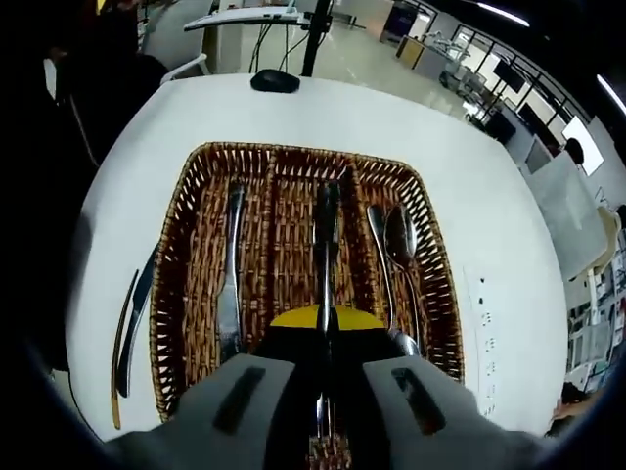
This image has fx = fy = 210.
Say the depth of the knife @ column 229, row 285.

That's 16.4 cm.

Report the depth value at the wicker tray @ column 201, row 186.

Looks like 19.9 cm.

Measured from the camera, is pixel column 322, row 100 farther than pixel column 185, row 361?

Yep

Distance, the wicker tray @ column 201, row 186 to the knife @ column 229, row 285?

Close to 11.4 cm.

